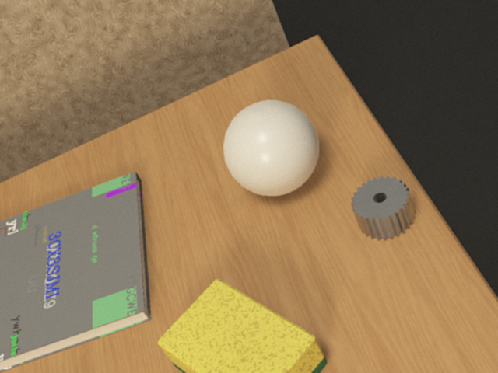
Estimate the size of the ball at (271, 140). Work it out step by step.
Physical size ≈ 6.5 cm
Opposite edges: (271, 100), (271, 195)
Size in pixels = 195 - 100 = 95 px
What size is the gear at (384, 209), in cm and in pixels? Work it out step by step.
Physical size ≈ 4.0 cm
Opposite edges: (373, 179), (394, 235)
Size in pixels = sqrt((394 - 373)^2 + (235 - 179)^2) = 60 px
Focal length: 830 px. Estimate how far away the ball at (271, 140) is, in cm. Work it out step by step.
Depth = focal length * physical size / size in pixels = 830 * 6.5 / 95 = 56.8 cm
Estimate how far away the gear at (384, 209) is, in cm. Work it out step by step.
Depth = focal length * physical size / size in pixels = 830 * 4.0 / 60 = 55.3 cm
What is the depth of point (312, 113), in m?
0.644
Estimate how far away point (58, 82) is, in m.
1.079
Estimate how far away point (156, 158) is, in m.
0.672
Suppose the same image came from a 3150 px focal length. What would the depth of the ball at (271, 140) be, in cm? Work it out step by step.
Depth = focal length * physical size / size in pixels = 3150 * 6.5 / 95 = 215.5 cm
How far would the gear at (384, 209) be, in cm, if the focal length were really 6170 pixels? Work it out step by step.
Depth = focal length * physical size / size in pixels = 6170 * 4.0 / 60 = 411.3 cm
